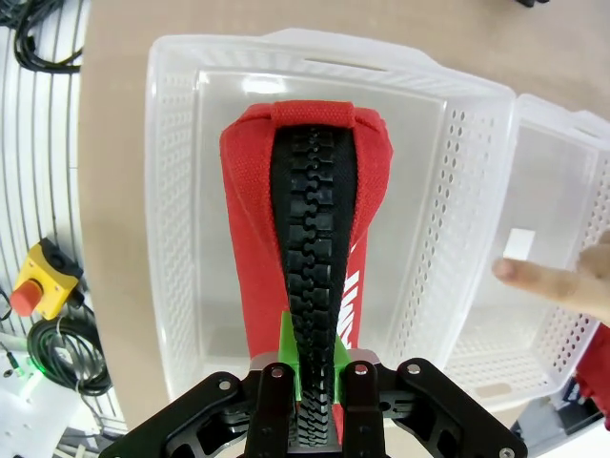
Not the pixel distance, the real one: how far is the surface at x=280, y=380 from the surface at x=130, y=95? About 228 millimetres
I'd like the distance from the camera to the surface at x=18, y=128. About 324 millimetres
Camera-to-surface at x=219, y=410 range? About 89 millimetres
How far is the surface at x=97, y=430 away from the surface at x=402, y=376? About 712 millimetres
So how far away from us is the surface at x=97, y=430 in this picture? About 525 millimetres
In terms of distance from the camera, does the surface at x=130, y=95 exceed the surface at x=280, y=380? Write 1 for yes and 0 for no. 1
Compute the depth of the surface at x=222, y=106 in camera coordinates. About 231 millimetres
